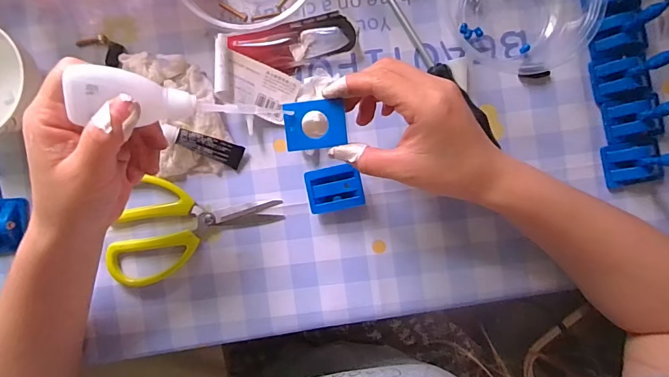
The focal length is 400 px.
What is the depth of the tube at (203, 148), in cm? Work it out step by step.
Edge pixels: (161, 128), (242, 158)
Real size: about 7.0 cm
Apparent size = sqrt((242 - 161)^2 + (158 - 128)^2) = 86 px
Depth = focal length * real size / apparent size = 400 * 7.0 / 86 = 32.6 cm
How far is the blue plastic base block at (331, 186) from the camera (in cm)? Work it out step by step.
Edge pixels: (307, 195), (362, 183)
Real size: about 4.6 cm
Apparent size = sqrt((362 - 307)^2 + (195 - 183)^2) = 56 px
Depth = focal length * real size / apparent size = 400 * 4.6 / 56 = 32.9 cm
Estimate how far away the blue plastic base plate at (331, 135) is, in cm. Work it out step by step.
Edge pixels: (284, 128), (346, 121)
Real size: about 4.1 cm
Apparent size = sqrt((346 - 284)^2 + (128 - 121)^2) = 62 px
Depth = focal length * real size / apparent size = 400 * 4.1 / 62 = 26.5 cm
